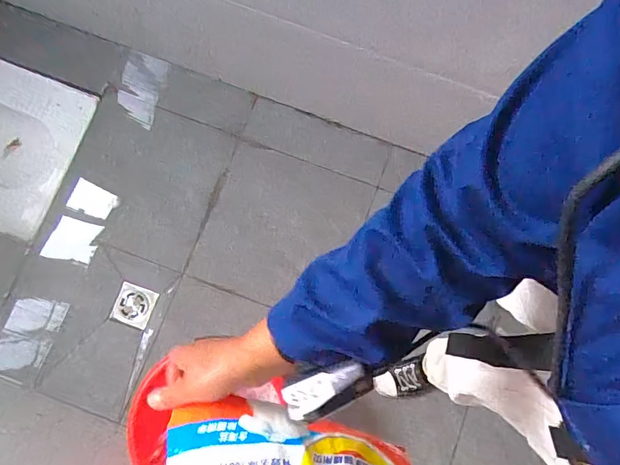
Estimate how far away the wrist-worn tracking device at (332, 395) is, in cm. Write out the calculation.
Endpoints: (286, 406), (372, 373)
Actual span: about 7.2 cm
Apparent span = sqrt((372 - 286)^2 + (406 - 373)^2) = 92 px
Focal length: about 440 px
Distance = focal length * actual span / apparent span = 440 * 7.2 / 92 = 34.4 cm
